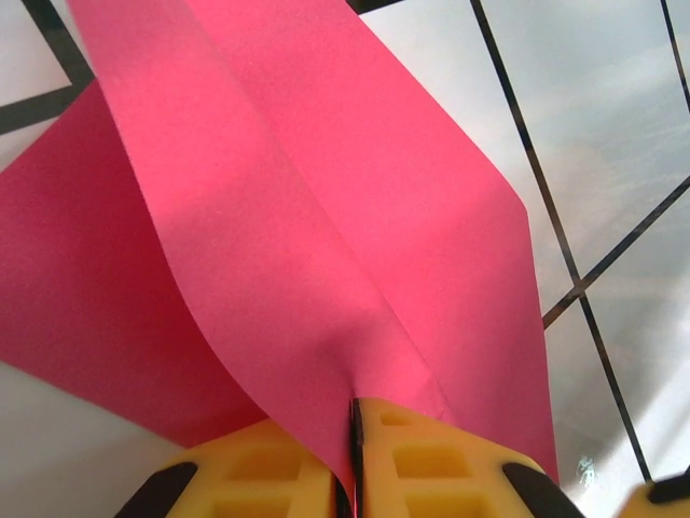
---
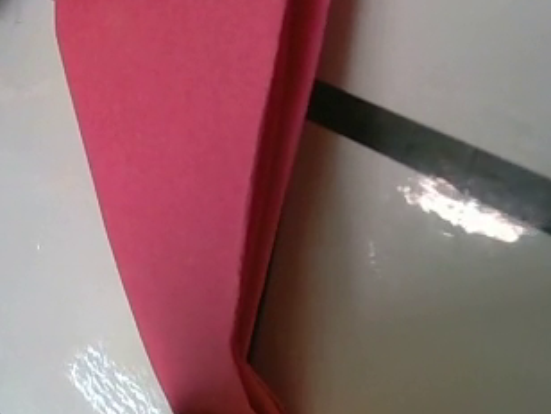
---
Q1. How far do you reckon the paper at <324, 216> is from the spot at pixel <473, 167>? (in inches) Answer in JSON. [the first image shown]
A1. {"estimate_in": 1.9}

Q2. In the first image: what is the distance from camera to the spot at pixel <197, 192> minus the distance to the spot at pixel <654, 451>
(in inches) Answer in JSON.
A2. {"estimate_in": -3.3}

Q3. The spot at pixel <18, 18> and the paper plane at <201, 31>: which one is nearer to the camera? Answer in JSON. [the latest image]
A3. {"estimate": "paper plane at <201, 31>"}

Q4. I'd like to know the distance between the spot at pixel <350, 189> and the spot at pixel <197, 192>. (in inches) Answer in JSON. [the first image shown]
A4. {"estimate_in": 1.3}

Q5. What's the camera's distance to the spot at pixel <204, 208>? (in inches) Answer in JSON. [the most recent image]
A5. {"estimate_in": 3.0}

